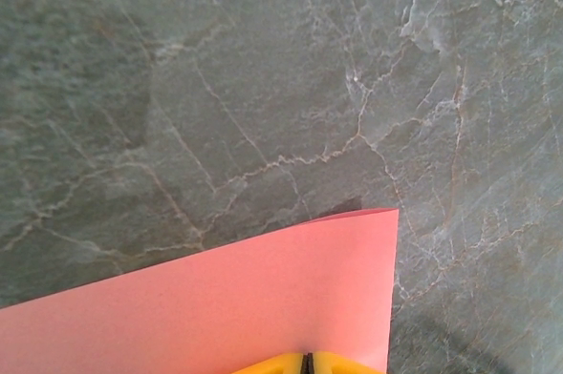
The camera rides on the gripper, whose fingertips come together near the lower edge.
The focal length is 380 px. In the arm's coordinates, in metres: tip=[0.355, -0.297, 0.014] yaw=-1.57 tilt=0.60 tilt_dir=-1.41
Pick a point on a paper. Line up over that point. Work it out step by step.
Paper: pixel (94, 352)
Spot straight below the gripper: (304, 367)
Gap right in the picture ≈ -0.043 m
Gap up in the picture ≈ 0.024 m
Picture right, in the arm's axes = (cos(yaw), sin(yaw)) = (cos(-1.57), sin(-1.57)) = (0.001, -1.000)
Picture up, in the arm's axes = (-sin(yaw), cos(yaw)) = (1.000, 0.001)
Move = gap right × picture right + gap up × picture up = -0.043 × (0.001, -1.000) + 0.024 × (1.000, 0.001) = (0.024, 0.043) m
Goal = tip + move = (0.355, -0.297) + (0.024, 0.043) = (0.379, -0.254) m
Distance to move = √(0.024² + 0.043²) = 0.049 m
Lined up before moving (within 0.02 m)? 0.049 ≥ 0.02, so no
